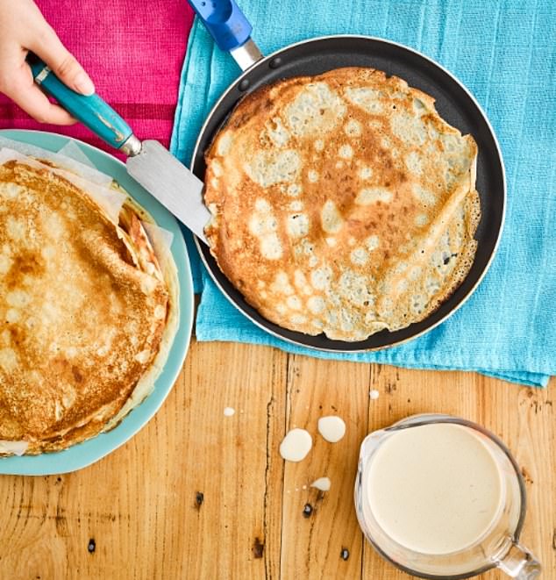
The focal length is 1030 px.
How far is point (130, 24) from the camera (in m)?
0.796
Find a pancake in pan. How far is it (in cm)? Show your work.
Pixel: (342, 204)
Endpoints: (210, 146), (471, 260)
Span in pixels = √((471 - 210)² + (260 - 146)²) = 285 px
Real span ≈ 21.3 cm
Distance from the camera = focal length · real span / span in pixels = 1030 · 21.3 / 285 = 77.0 cm
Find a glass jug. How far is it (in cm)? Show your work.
Pixel: (425, 551)
Endpoints: (360, 449), (539, 567)
Span in pixels = √((539 - 360)² + (567 - 449)²) = 214 px
Real span ≈ 16.0 cm
Distance from the camera = focal length · real span / span in pixels = 1030 · 16.0 / 214 = 77.0 cm
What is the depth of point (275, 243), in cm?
77.5
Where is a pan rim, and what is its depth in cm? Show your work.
Pixel: (501, 218)
Endpoints: (335, 34), (382, 347)
Span in pixels = √((382 - 335)² + (347 - 34)²) = 317 px
Real span ≈ 23.8 cm
Distance from the camera = focal length · real span / span in pixels = 1030 · 23.8 / 317 = 77.3 cm
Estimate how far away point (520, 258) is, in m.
0.787
